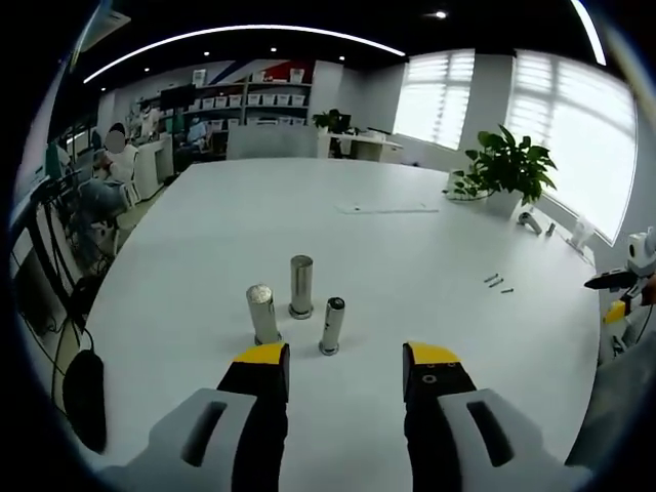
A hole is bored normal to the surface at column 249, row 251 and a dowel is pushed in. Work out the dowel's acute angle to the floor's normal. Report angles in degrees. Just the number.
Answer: 0
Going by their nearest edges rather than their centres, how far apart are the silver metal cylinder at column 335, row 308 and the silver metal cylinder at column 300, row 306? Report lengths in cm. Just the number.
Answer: 3.4
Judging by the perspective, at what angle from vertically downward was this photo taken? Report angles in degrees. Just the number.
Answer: 57
